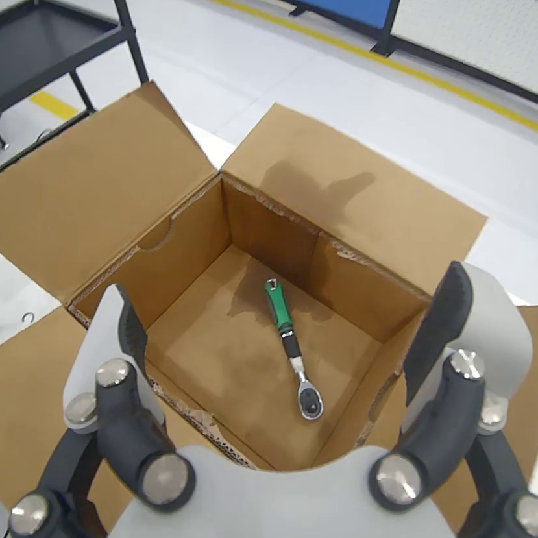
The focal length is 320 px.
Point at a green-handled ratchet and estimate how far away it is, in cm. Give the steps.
Location: (311, 405)
Endpoints: (269, 279), (315, 419)
Size in pixels = √((315 − 269)² + (419 − 279)²) = 147 px
Real size ≈ 19.6 cm
Depth = focal length × real size ÷ size in pixels = 320 × 19.6 ÷ 147 = 42.7 cm
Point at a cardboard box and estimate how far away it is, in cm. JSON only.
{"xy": [123, 200], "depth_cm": 33.0}
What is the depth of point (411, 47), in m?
2.035
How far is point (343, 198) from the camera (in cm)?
36.3
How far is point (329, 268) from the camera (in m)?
0.404
